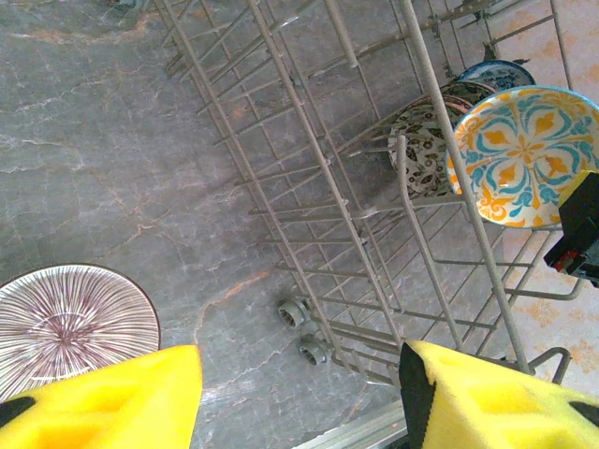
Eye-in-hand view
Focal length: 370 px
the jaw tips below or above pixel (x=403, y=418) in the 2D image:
Above
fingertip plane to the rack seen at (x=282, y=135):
0.342 m
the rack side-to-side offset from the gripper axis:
Left 0.021 m
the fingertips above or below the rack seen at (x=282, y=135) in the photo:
Below
